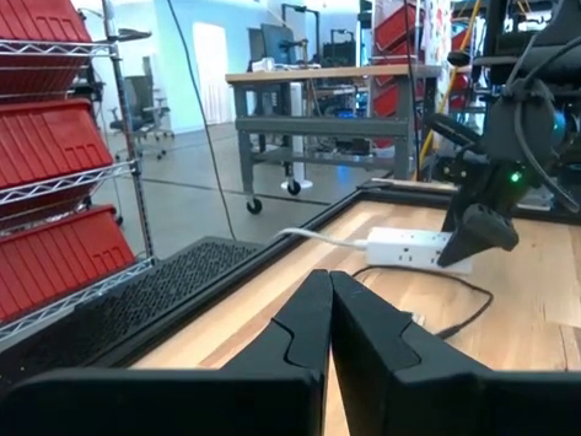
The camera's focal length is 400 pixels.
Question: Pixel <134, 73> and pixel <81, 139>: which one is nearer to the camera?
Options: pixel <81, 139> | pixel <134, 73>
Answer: pixel <81, 139>

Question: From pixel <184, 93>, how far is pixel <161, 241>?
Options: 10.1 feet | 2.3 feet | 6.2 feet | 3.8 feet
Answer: 10.1 feet

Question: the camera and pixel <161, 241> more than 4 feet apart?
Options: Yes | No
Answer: Yes

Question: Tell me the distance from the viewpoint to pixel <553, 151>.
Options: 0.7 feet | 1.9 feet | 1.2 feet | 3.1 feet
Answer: 1.2 feet

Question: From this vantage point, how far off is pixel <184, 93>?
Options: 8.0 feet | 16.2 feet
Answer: 16.2 feet

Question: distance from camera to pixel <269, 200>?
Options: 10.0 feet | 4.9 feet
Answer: 10.0 feet

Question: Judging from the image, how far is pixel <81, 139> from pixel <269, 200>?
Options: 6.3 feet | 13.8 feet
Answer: 6.3 feet

